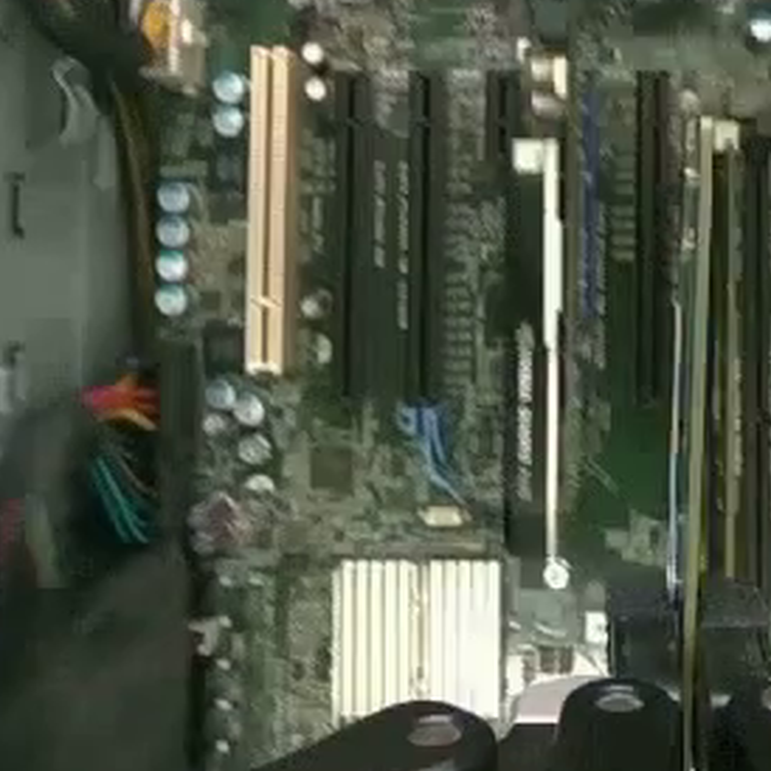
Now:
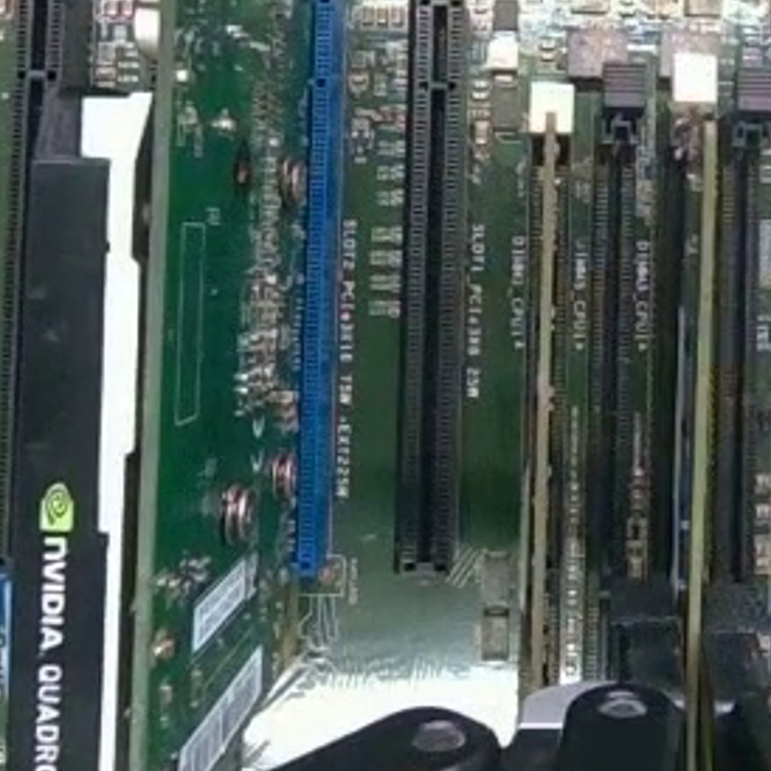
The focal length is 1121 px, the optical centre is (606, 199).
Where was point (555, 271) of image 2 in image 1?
[727, 232]
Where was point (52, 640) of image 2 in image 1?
[525, 398]
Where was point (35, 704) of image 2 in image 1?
[518, 428]
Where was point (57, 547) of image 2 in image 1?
[526, 355]
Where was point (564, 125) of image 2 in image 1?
[733, 146]
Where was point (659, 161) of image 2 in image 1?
out of view
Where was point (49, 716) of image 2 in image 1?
[525, 433]
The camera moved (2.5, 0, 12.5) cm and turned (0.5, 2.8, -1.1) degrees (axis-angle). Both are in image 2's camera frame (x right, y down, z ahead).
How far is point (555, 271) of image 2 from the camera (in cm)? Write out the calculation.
Same point in image 1: (727, 232)
Lens distortion: small
Without the rotation = (727, 232) rotated by (-0.5, -2.8, 1.1) degrees = (671, 243)
Disparity in x = 671 - 555 = 116 px
Pixels from centre = 671 - 606 = 65 px
Depth = (focal length * move right - pixels from centre * move ahead) / disparity = (1121 * 2.5 - 65 * 12.5) / 116 = (2802.5 - 812.5) / 116 = 1990 / 116 = 17.2 cm
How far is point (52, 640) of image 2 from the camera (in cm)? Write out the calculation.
Same point in image 1: (525, 398)
Lens distortion: small
Without the rotation = (525, 398) rotated by (-0.5, -2.8, 1.1) degrees = (466, 407)
Disparity in x = 466 - 52 = 414 px
Pixels from centre = 466 - 606 = -140 px
Depth = (focal length * move right - pixels from centre * move ahead) / disparity = (1121 * 2.5 - (-140) * 12.5) / 414 = (2802.5 - (-1750)) / 414 = 4552.5 / 414 = 11.0 cm
